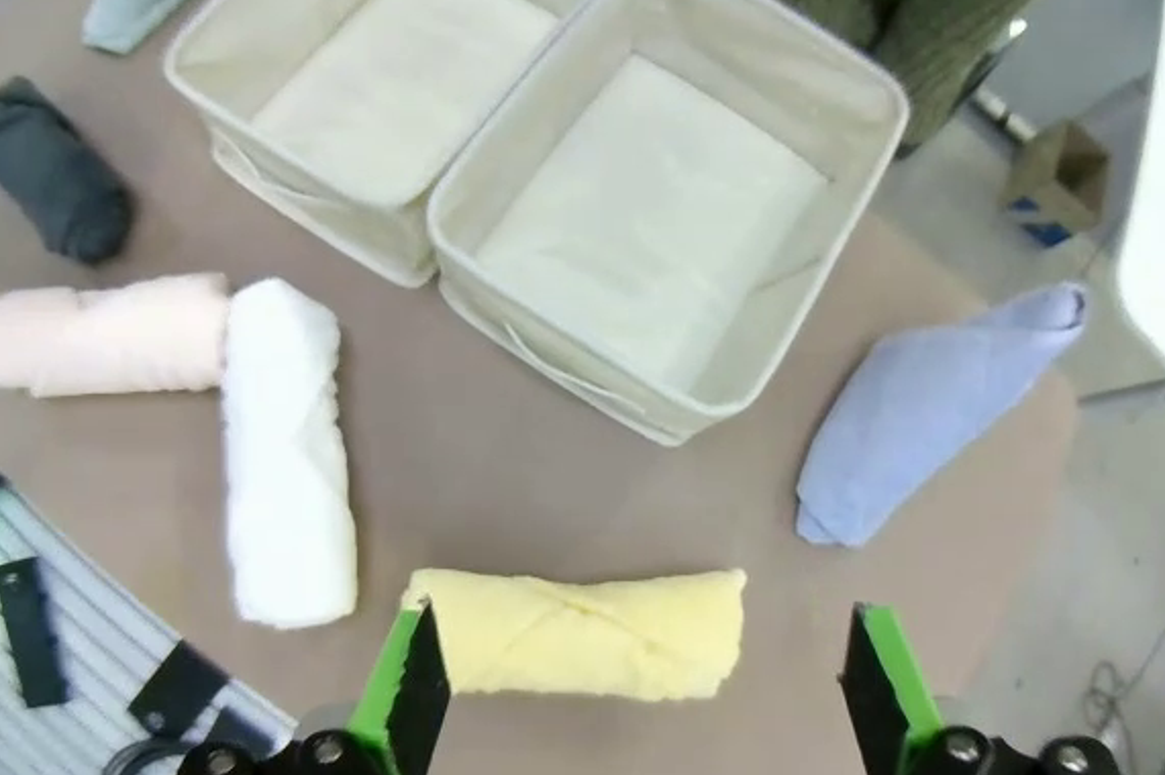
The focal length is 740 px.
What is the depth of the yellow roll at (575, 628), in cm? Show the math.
True size ≈ 6.8 cm
Edge pixels: (575, 586), (575, 692)
Apparent size = 692 - 586 = 106 px
Distance = focal length · true size / apparent size = 740 · 6.8 / 106 = 47.5 cm
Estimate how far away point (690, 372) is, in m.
0.549
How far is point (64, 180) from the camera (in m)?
0.411
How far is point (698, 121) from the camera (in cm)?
57.7
